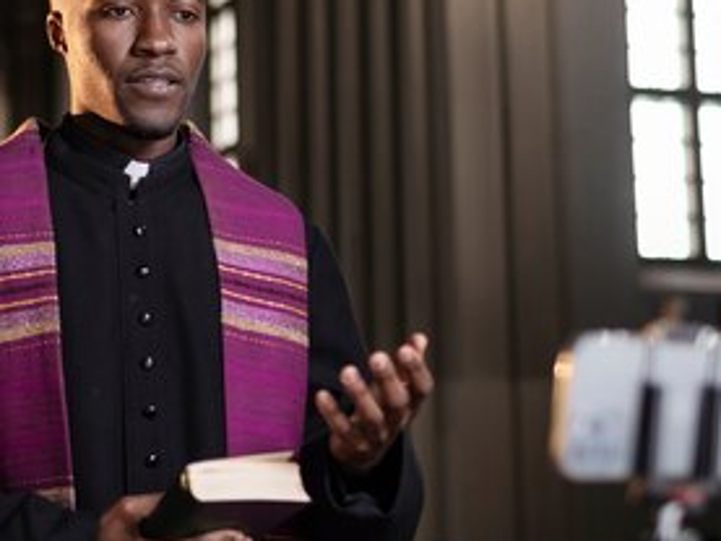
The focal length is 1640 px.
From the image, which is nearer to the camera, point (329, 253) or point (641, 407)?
point (641, 407)

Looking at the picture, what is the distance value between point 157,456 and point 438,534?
31.8 feet

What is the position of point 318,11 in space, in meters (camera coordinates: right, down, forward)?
(-0.32, -1.98, 12.56)

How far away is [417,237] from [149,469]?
9.74 m

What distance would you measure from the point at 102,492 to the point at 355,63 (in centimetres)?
1036

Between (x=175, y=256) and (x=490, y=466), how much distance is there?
9.64 metres

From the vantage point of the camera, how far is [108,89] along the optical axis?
219 centimetres

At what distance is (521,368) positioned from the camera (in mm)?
12041

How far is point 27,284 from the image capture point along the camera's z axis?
7.37 ft

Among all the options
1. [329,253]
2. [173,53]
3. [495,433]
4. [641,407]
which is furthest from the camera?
[495,433]

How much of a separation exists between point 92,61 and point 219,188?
33 cm

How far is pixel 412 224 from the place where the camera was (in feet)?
39.3

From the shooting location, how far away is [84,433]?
2.23 metres

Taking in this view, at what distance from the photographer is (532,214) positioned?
12.2 m

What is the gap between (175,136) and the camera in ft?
8.01

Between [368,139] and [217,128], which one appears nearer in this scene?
[368,139]

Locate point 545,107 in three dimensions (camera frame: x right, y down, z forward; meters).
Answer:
(1.36, -1.20, 12.36)

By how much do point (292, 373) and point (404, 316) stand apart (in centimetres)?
960

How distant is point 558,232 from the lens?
1233 cm

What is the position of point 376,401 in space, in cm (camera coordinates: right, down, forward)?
(2, 13, 163)

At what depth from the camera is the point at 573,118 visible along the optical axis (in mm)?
12504

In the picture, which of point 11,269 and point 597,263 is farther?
point 597,263

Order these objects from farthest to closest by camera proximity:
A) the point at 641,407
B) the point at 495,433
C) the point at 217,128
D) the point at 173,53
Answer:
the point at 217,128 → the point at 495,433 → the point at 173,53 → the point at 641,407
